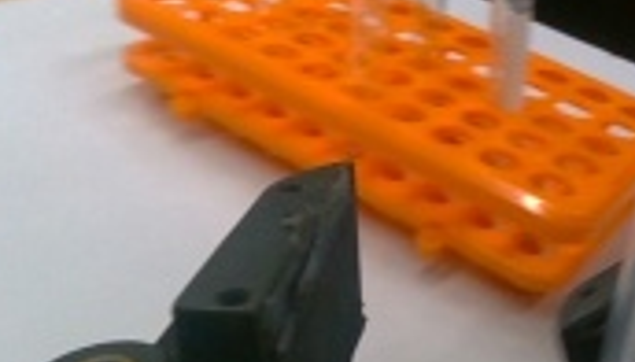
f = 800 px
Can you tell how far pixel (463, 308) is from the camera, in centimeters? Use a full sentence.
In this image, the depth of pixel (463, 308) is roughly 29.9cm.
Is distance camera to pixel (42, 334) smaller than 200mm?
No.
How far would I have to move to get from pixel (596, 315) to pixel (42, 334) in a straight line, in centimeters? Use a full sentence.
A string stretched from pixel (596, 315) to pixel (42, 334) would measure 19.1cm.
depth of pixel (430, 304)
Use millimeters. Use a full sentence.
The estimated depth of pixel (430, 304) from the camera is 300mm.
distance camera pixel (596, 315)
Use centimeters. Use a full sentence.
In camera coordinates, pixel (596, 315) has a depth of 14.8cm.
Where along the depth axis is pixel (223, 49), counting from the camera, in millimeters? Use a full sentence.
Pixel (223, 49) lies at roughly 360mm from the camera.
